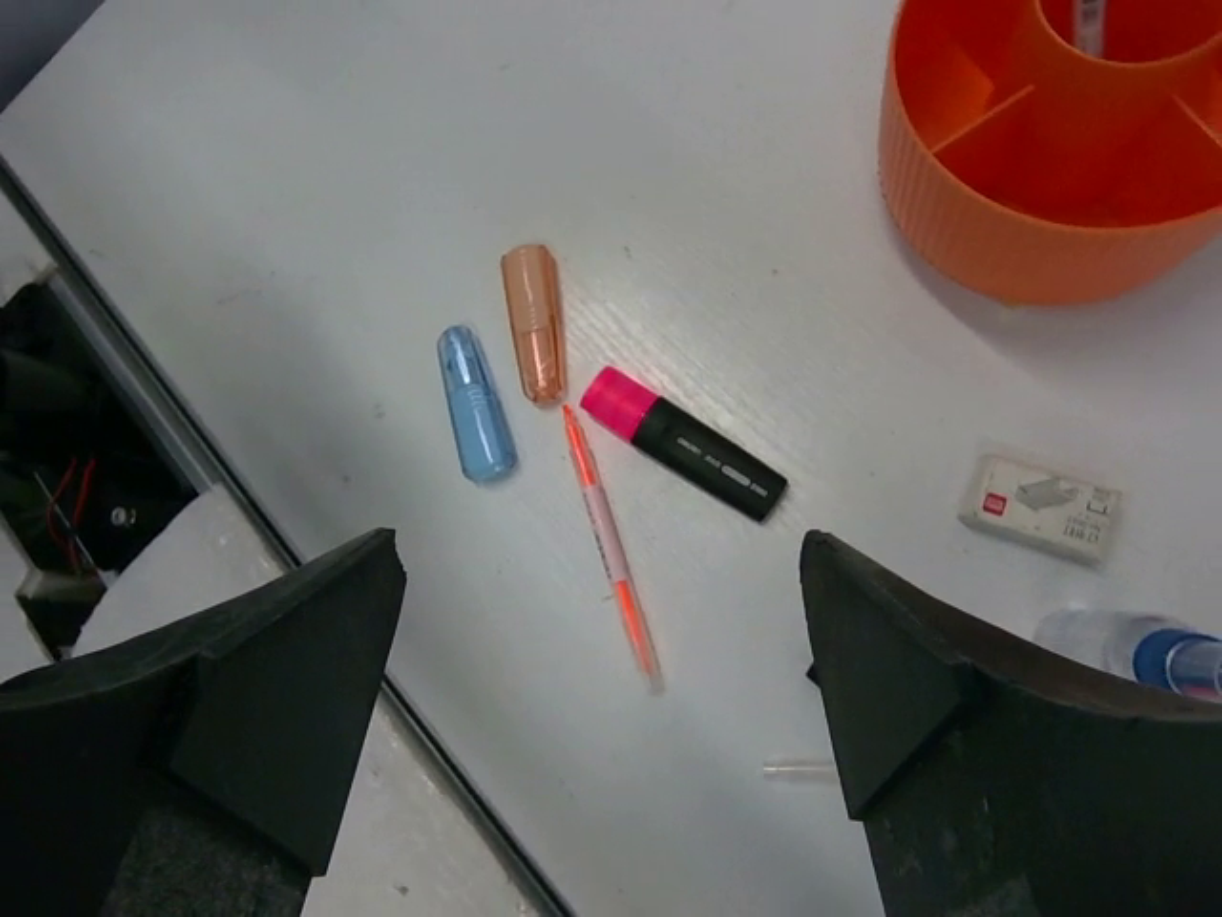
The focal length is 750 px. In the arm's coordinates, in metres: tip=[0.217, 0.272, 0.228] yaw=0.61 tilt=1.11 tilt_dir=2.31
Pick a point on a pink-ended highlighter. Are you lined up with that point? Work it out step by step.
Pink-ended highlighter: at (634, 411)
Where the gripper would land, going straight down: (728, 593)
Gap right in the image ≈ -0.041 m
Gap up in the image ≈ 0.085 m
Image right, in the arm's axes = (cos(yaw), sin(yaw)) = (cos(0.61), sin(0.61)) = (0.820, 0.573)
Image up, in the arm's axes = (-sin(yaw), cos(yaw)) = (-0.573, 0.820)
Move = gap right × image right + gap up × image up = -0.041 × (0.820, 0.573) + 0.085 × (-0.573, 0.820) = (-0.082, 0.046) m
Target = tip + move = (0.217, 0.272) + (-0.082, 0.046) = (0.135, 0.318) m
Length of the move = √((-0.082)² + 0.046²) = 0.094 m
Lined up (within 0.02 m)? 0.094 ≥ 0.02, so no
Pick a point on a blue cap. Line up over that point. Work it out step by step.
Blue cap: at (478, 415)
Where the gripper would land, going straight down: (728, 593)
Gap right in the image ≈ -0.123 m
Gap up in the image ≈ 0.089 m
Image right, in the arm's axes = (cos(yaw), sin(yaw)) = (cos(0.61), sin(0.61)) = (0.820, 0.573)
Image up, in the arm's axes = (-sin(yaw), cos(yaw)) = (-0.573, 0.820)
Move = gap right × image right + gap up × image up = -0.123 × (0.820, 0.573) + 0.089 × (-0.573, 0.820) = (-0.152, 0.003) m
Target = tip + move = (0.217, 0.272) + (-0.152, 0.003) = (0.065, 0.275) m
Length of the move = √((-0.152)² + 0.003²) = 0.152 m
Already lined up (within 0.02 m)? 0.152 ≥ 0.02, so no
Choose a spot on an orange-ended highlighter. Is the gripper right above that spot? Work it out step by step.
Orange-ended highlighter: at (583, 463)
Where the gripper would land, going straight down: (728, 593)
Gap right in the image ≈ -0.070 m
Gap up in the image ≈ 0.064 m
Image right, in the arm's axes = (cos(yaw), sin(yaw)) = (cos(0.61), sin(0.61)) = (0.820, 0.573)
Image up, in the arm's axes = (-sin(yaw), cos(yaw)) = (-0.573, 0.820)
Move = gap right × image right + gap up × image up = -0.070 × (0.820, 0.573) + 0.064 × (-0.573, 0.820) = (-0.094, 0.012) m
Target = tip + move = (0.217, 0.272) + (-0.094, 0.012) = (0.123, 0.284) m
Length of the move = √((-0.094)² + 0.012²) = 0.095 m
Lined up (within 0.02 m)? 0.095 ≥ 0.02, so no
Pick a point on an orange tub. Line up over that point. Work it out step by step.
Orange tub: at (1054, 172)
Where the gripper would land, going straight down: (728, 593)
Gap right in the image ≈ 0.137 m
Gap up in the image ≈ 0.156 m
Image right, in the arm's axes = (cos(yaw), sin(yaw)) = (cos(0.61), sin(0.61)) = (0.820, 0.573)
Image up, in the arm's axes = (-sin(yaw), cos(yaw)) = (-0.573, 0.820)
Move = gap right × image right + gap up × image up = 0.137 × (0.820, 0.573) + 0.156 × (-0.573, 0.820) = (0.023, 0.206) m
Target = tip + move = (0.217, 0.272) + (0.023, 0.206) = (0.240, 0.478) m
Length of the move = √(0.023² + 0.206²) = 0.207 m
Already lined up (within 0.02 m)? 0.207 ≥ 0.02, so no
